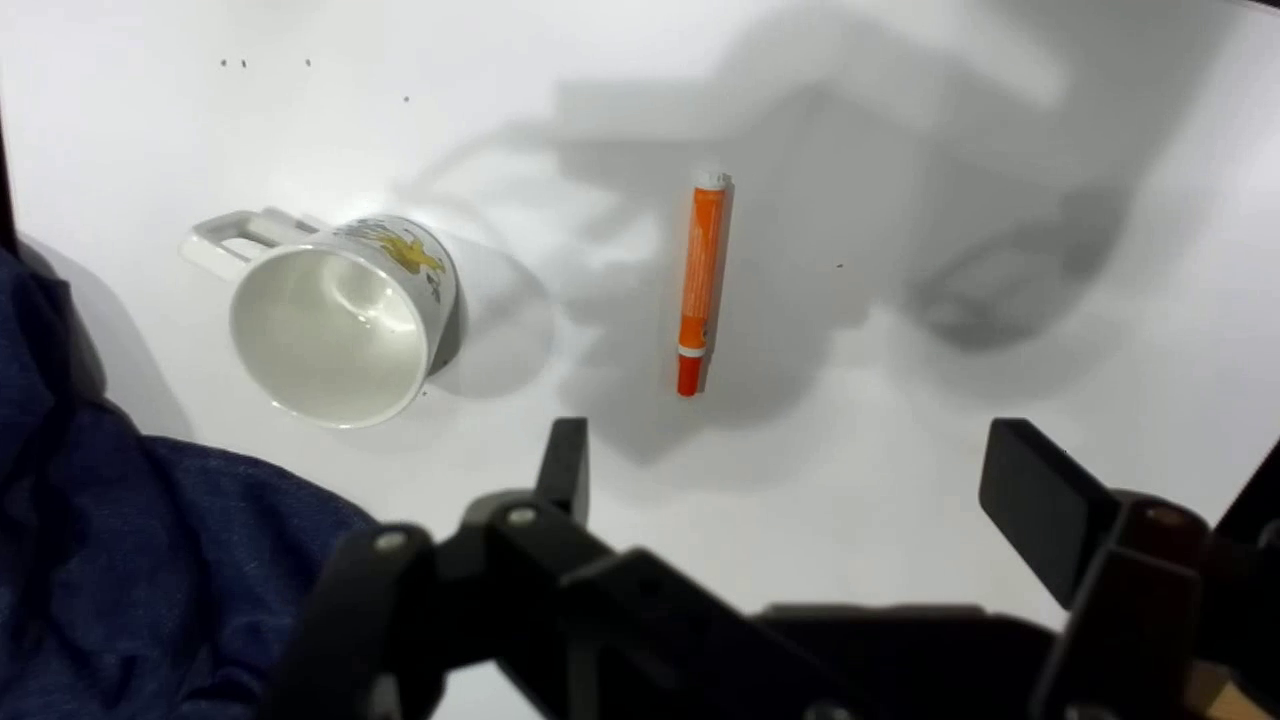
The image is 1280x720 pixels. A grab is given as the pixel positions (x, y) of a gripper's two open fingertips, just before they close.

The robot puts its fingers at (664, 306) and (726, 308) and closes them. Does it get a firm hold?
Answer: Yes

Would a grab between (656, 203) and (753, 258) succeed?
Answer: Yes

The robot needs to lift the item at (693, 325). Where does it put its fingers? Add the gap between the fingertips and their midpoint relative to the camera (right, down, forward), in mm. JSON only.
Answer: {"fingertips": [[664, 283], [730, 288]], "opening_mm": 37, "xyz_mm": [29, -44, 414]}

